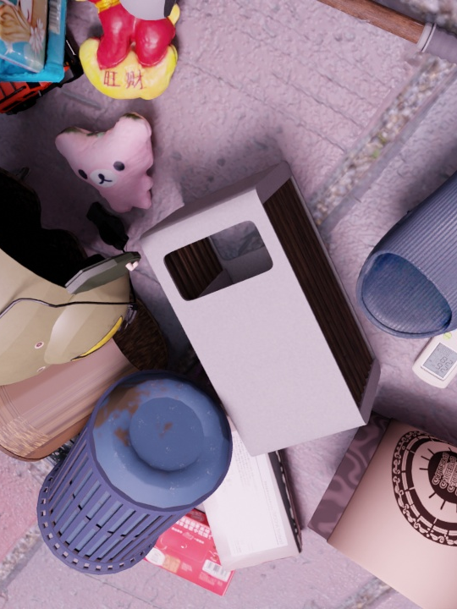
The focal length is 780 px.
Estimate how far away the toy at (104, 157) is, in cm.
73.7
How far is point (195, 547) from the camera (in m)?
0.90
